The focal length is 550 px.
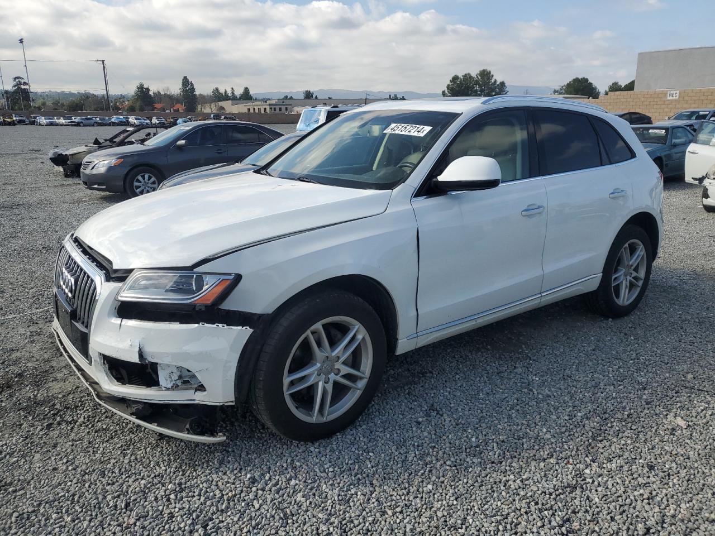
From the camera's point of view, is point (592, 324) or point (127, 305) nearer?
point (127, 305)

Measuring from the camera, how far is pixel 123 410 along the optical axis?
267 centimetres

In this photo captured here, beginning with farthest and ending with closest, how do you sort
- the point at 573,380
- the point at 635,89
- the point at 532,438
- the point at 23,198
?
the point at 635,89 > the point at 23,198 > the point at 573,380 > the point at 532,438

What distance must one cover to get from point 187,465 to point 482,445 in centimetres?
154

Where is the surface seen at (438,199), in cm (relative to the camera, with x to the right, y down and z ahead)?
(48, -41, 327)

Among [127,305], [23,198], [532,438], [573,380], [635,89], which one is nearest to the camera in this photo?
[127,305]

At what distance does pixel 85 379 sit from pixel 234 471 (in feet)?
2.98

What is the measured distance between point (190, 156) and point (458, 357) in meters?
9.11

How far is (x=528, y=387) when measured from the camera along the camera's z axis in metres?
3.57

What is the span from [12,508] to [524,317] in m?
3.84

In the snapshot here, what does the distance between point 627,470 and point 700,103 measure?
36.7 m

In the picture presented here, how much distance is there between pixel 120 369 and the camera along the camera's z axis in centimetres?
265

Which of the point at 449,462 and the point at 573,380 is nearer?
the point at 449,462

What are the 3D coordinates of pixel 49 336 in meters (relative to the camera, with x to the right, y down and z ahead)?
(-2.41, 0.54, 4.32)

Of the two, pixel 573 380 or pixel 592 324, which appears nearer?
pixel 573 380

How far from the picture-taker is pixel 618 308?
4.63 metres

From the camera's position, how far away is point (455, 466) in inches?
110

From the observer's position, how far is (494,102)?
375 cm

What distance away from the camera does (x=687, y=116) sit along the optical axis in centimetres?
2264

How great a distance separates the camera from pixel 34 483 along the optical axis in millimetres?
2664

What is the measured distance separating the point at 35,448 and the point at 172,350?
1.12 metres

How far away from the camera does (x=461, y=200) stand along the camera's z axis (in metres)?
3.34

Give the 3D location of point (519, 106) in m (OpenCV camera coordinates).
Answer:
(1.14, -1.13, 3.89)
